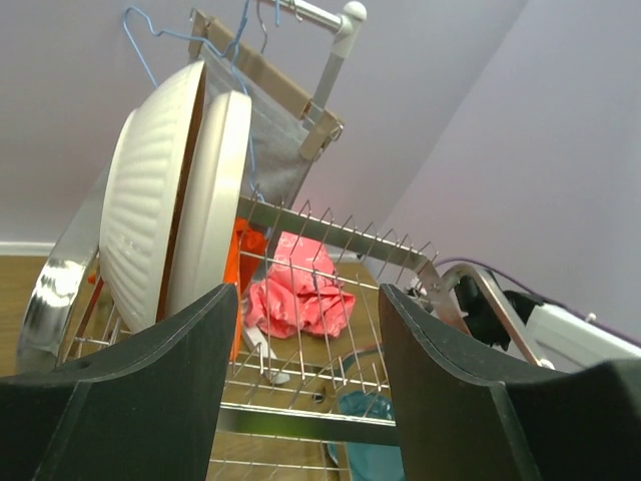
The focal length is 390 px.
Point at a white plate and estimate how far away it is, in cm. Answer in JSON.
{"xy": [152, 149], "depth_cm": 20.0}
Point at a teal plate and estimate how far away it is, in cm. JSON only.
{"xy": [373, 463], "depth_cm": 66.9}
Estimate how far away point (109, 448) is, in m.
0.06
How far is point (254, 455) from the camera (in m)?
0.60
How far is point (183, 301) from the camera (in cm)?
20.5
